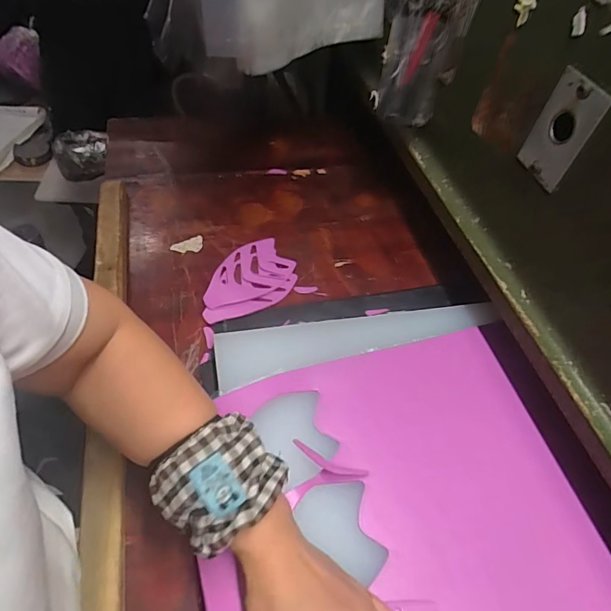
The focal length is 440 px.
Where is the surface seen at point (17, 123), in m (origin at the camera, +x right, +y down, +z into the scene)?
(-0.695, -0.439, 1.068)

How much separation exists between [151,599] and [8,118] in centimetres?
116.8

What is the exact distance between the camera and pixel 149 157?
2.459ft

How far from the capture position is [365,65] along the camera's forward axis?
39.68 inches

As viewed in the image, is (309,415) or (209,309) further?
(209,309)

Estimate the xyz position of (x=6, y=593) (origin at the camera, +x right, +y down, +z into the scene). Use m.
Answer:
(-0.126, 0.122, 0.187)

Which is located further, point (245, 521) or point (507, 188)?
point (507, 188)

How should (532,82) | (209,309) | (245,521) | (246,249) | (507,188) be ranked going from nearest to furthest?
(245,521) < (532,82) < (507,188) < (209,309) < (246,249)

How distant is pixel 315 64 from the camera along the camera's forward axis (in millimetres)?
1030

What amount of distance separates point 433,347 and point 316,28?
17.11 inches

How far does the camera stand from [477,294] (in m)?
0.555

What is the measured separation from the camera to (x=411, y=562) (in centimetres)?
35.8

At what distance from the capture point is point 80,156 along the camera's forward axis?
76.0 cm

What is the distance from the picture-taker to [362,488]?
1.292 feet

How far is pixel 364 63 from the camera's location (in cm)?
100.1

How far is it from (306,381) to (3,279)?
289mm

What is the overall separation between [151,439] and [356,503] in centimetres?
18.7

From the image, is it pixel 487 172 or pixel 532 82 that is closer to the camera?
pixel 532 82

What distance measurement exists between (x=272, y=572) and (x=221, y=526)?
0.044 metres

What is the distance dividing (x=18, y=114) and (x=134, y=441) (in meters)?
1.117

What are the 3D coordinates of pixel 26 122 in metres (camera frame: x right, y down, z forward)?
(-0.676, -0.444, 1.071)

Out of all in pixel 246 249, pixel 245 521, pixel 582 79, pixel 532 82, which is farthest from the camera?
pixel 246 249

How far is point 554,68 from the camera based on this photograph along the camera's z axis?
1.241 feet
